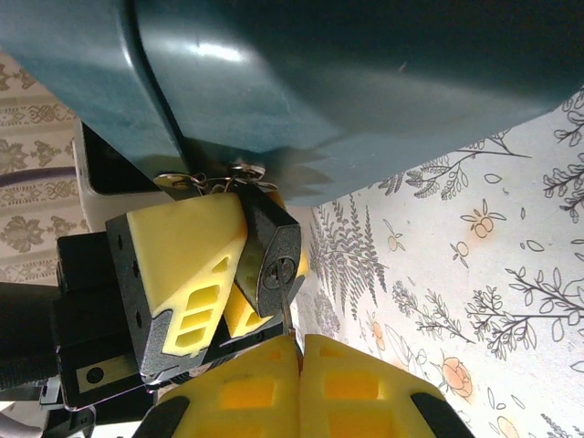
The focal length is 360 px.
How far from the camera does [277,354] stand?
0.264 feet

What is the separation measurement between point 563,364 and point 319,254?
22.0cm

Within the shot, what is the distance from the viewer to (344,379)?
0.234 ft

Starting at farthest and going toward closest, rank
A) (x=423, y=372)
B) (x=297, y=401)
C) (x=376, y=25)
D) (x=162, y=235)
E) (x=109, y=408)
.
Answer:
(x=109, y=408) → (x=423, y=372) → (x=162, y=235) → (x=297, y=401) → (x=376, y=25)

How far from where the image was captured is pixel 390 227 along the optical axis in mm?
181

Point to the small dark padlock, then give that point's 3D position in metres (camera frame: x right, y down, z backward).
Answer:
(274, 245), at (-0.006, 0.007, -0.096)

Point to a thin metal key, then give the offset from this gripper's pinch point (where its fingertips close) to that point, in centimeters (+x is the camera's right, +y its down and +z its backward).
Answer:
[286,308], offset (-0.4, -0.8, -1.6)

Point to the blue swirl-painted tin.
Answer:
(346, 72)

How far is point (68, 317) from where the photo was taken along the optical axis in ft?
0.45

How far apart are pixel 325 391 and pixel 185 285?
5.2 cm

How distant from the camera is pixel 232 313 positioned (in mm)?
134

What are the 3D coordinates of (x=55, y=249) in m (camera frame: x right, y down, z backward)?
(-0.454, 0.058, -0.668)

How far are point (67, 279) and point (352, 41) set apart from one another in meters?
0.15

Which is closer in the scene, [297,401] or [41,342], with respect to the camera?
[297,401]

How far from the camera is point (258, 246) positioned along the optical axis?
9.9 centimetres

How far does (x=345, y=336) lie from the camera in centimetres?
28.2

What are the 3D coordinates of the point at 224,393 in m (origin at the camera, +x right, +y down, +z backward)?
(-0.014, 0.034, -0.069)

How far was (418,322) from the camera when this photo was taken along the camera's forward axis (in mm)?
170

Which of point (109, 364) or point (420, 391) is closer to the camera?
point (420, 391)

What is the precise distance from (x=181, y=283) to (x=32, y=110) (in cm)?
74.1
